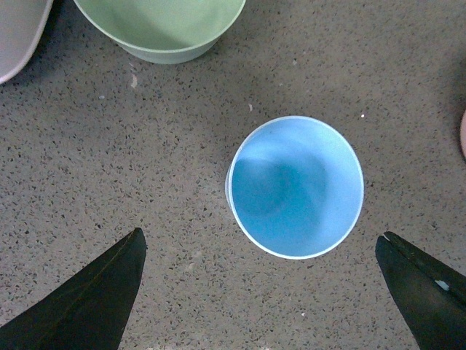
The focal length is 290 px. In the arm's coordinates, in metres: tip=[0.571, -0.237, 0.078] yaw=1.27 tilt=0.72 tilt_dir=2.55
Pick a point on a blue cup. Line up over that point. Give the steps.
Blue cup: pixel (295, 184)
Spot straight below the gripper: (199, 232)
Error right in the picture ≈ 0.072 m
Error up in the picture ≈ 0.039 m
Picture right, in the arm's axes = (cos(yaw), sin(yaw)) = (cos(1.27), sin(1.27)) = (0.296, 0.955)
Picture up, in the arm's axes = (-sin(yaw), cos(yaw)) = (-0.955, 0.296)
Move = error right * picture right + error up * picture up = 0.072 * (0.296, 0.955) + 0.039 * (-0.955, 0.296) = (-0.016, 0.080) m
Goal = tip + move = (0.571, -0.237) + (-0.016, 0.080) = (0.555, -0.157) m
Distance to move = sqrt((-0.016)^2 + 0.080^2) = 0.082 m
Lined up before the move (within 0.02 m)? 0.082 >= 0.02, so no
